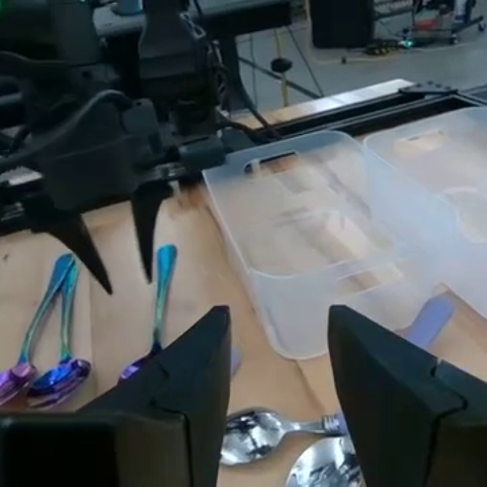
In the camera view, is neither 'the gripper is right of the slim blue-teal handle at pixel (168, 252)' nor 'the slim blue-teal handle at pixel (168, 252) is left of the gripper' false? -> yes
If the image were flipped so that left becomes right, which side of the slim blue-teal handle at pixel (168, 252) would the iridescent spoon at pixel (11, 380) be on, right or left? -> right
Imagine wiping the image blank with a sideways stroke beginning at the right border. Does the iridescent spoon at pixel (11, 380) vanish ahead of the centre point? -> no
